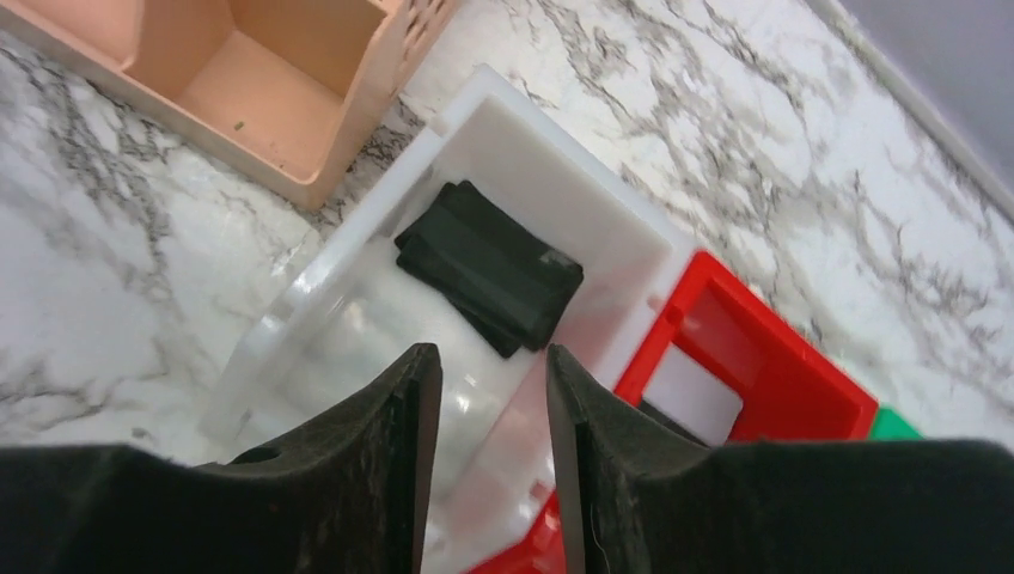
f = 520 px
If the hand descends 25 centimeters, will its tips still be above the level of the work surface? no
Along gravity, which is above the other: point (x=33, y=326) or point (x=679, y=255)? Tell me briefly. The one that's higher is point (x=679, y=255).
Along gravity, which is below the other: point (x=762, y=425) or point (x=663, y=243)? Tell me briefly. The one that's lower is point (x=762, y=425).
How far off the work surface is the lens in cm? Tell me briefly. The camera is 26.6 centimeters above the work surface.
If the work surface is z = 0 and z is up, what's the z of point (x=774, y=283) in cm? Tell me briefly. Relative to the work surface, the height of point (x=774, y=283) is 0.0 centimeters.
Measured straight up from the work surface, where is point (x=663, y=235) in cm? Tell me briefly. Measured up from the work surface, point (x=663, y=235) is at 7.9 centimeters.
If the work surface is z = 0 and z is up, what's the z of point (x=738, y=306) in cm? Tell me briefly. Measured up from the work surface, point (x=738, y=306) is at 7.8 centimeters.
